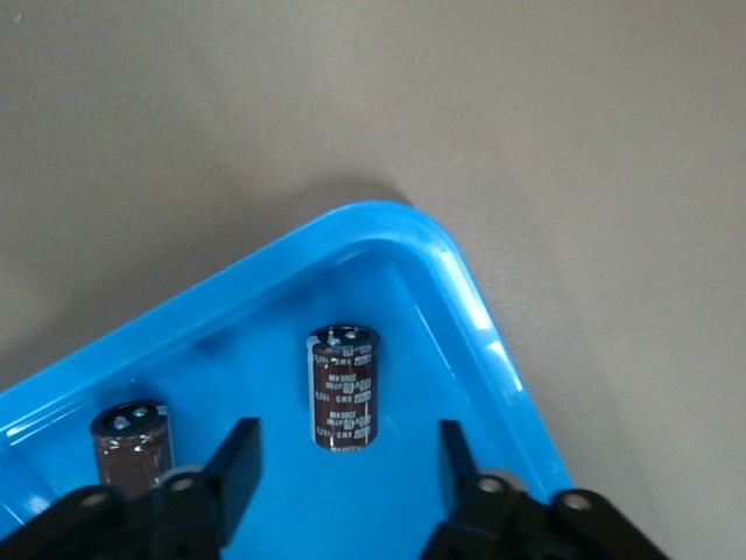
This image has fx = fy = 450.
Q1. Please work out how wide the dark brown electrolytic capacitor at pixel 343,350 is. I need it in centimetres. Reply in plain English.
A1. A gripper closing on the dark brown electrolytic capacitor at pixel 343,350 needs an opening of about 2.6 centimetres.

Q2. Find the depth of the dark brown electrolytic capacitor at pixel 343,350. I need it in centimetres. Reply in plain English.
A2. The dark brown electrolytic capacitor at pixel 343,350 appears at a camera distance of 16.6 centimetres.

